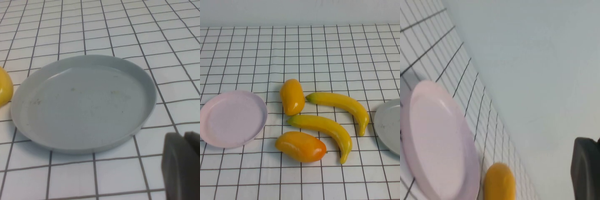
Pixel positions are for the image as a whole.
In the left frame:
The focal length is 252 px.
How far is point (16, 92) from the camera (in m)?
0.35
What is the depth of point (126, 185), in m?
0.25
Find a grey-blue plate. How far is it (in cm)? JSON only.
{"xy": [84, 106], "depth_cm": 33.8}
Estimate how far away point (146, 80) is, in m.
0.34
